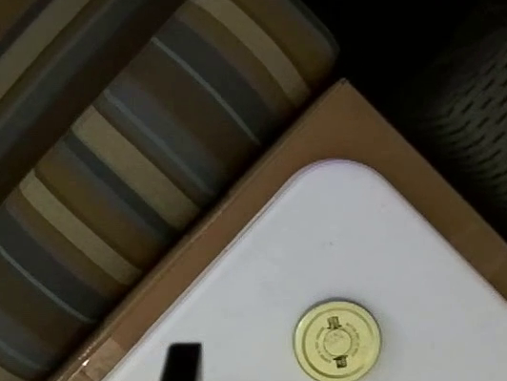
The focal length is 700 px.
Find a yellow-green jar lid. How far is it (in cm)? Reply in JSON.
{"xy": [336, 342], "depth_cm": 53.3}
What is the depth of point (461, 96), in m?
0.572
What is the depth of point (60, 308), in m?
0.575
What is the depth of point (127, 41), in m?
0.736
